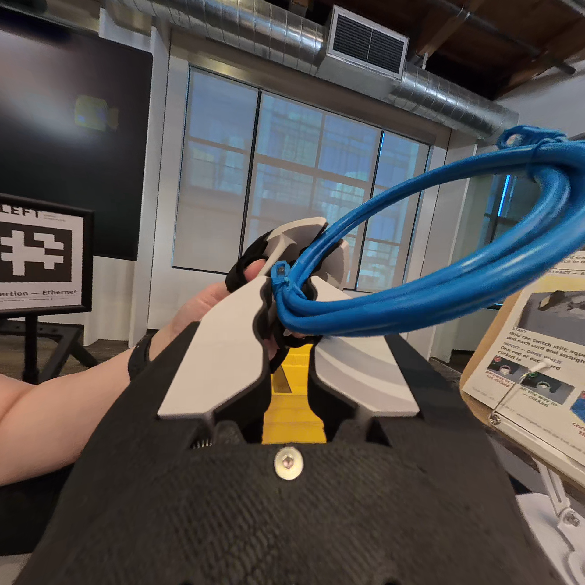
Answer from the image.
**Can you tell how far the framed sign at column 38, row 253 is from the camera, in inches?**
roughly 25.7 in

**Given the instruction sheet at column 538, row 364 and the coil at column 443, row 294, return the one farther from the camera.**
the instruction sheet

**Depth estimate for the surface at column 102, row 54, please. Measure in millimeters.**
roughly 1081 mm

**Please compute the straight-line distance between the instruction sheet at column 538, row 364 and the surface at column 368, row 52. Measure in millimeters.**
roughly 2639 mm

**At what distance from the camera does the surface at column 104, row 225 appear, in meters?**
roughly 1.186 m

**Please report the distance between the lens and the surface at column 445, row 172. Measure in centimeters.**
roughly 10.8 cm

